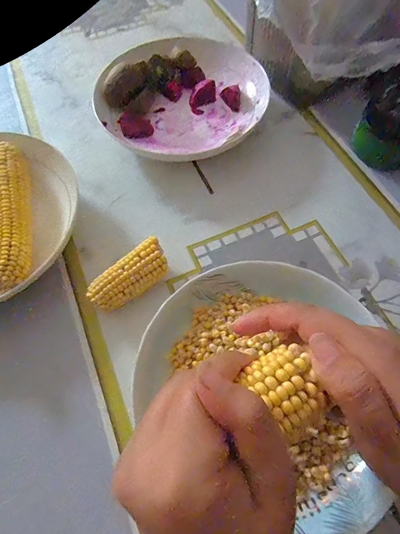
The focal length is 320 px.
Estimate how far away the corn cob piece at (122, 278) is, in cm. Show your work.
Edge pixels: (92, 304), (163, 250)
True size ≈ 8.3 cm
Size in pixels = √((163 - 92)² + (304 - 250)²) = 89 px
Distance = focal length · true size / size in pixels = 320 · 8.3 / 89 = 29.8 cm
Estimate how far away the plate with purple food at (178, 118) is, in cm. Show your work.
Edge pixels: (92, 98), (270, 98)
True size ≈ 22.1 cm
Size in pixels = 270 - 92 = 178 px
Distance = focal length · true size / size in pixels = 320 · 22.1 / 178 = 39.7 cm
